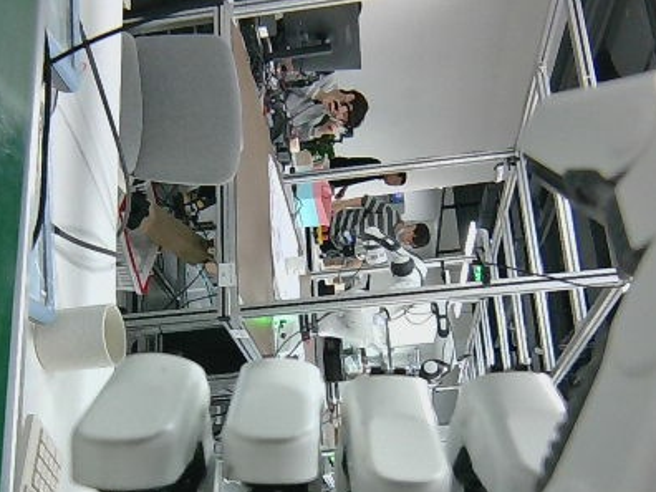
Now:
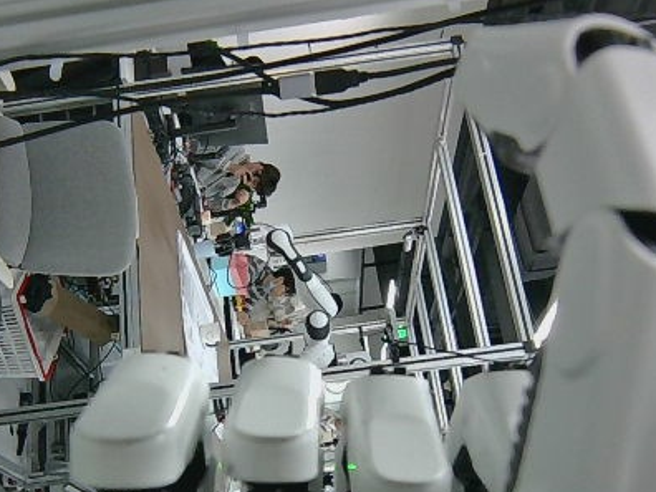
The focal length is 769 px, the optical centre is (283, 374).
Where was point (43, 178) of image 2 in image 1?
[154, 89]
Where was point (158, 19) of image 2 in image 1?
out of view
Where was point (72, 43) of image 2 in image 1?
out of view
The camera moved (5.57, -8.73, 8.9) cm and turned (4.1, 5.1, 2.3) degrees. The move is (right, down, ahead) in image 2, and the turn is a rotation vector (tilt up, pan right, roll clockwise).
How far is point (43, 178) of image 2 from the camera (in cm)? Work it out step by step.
Match in image 1: (154, 89)
Lens distortion: small
Corrected for the turn = (154, 89) rotated by (-4.1, -5.1, -2.3) degrees = (76, 152)
Shift in x = 76 - 43 = 33 px
Pixels from centre = 76 - 283 = -207 px
Depth = (focal length × move right - pixels from centre × move ahead) / shift = (769 × 5.57 - (-207) × 8.9) / 33 = (4283.33 - (-1842.3)) / 33 = 6125.63 / 33 = 185.6 cm
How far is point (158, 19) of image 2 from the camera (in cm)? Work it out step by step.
Match in image 1: out of view, so can't triangulate
Depth by eye ≈ 49.6 cm
